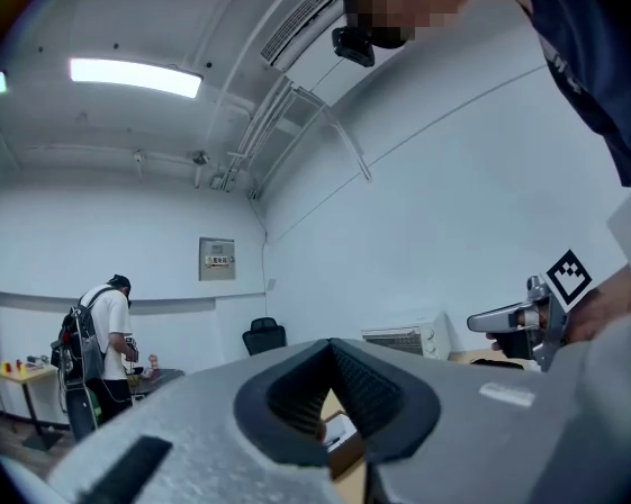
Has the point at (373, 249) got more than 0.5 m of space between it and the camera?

yes

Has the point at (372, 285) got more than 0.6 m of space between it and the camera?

yes

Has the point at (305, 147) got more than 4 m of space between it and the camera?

no

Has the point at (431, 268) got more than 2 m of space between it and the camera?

no

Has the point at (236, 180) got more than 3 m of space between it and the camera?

no

